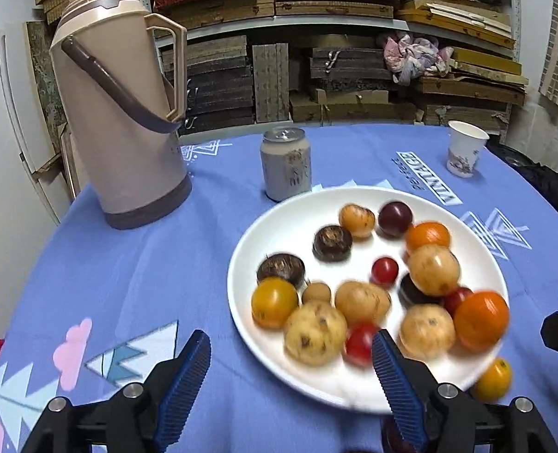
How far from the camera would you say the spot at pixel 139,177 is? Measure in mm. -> About 354 mm.
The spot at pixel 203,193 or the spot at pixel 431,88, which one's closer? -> The spot at pixel 203,193.
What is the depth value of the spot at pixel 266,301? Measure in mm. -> About 205 mm.
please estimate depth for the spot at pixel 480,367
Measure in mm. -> About 144 mm.
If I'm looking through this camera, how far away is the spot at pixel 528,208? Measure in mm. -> About 335 mm.
